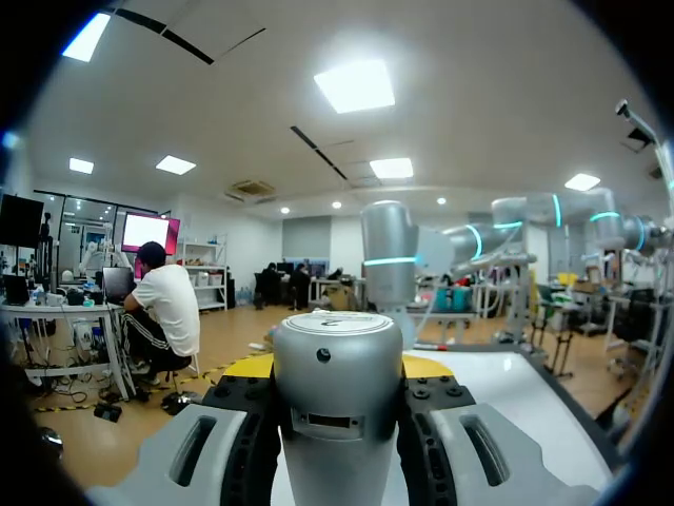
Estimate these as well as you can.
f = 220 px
1. How far back from the lens is point column 178, row 182 in feet?
10.7 feet.
2. Point column 322, row 236 to point column 353, row 121, how far in feet?
roughly 11.8 feet
3. How much distance separates the camera from point column 491, row 103 in feet?
I'd estimate 4.6 feet.
4. Q: distance between point column 491, row 103 and point column 211, row 181 in feet?
Looks like 14.6 feet.
5. Of the two, point column 322, row 236 and point column 211, row 181, which is closest to the camera?
Point column 211, row 181 is closer to the camera.
